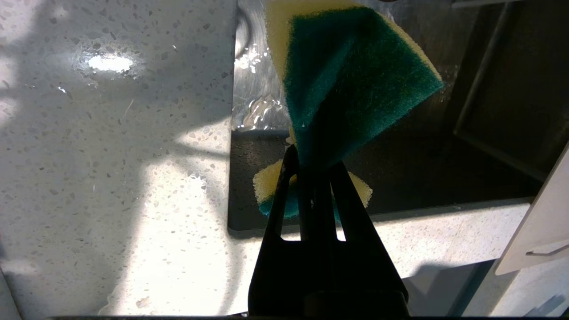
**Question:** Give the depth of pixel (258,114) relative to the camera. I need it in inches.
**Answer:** Depth: 16.8 inches.

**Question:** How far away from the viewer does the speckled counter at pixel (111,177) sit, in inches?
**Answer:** Somewhere near 7.6 inches.

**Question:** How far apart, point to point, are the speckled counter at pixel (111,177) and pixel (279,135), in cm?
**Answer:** 28.1 centimetres

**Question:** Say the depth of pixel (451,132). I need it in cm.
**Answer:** Looks like 54.1 centimetres.

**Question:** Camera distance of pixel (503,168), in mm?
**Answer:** I'd say 450 millimetres.

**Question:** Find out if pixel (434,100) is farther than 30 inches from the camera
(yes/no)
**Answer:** no

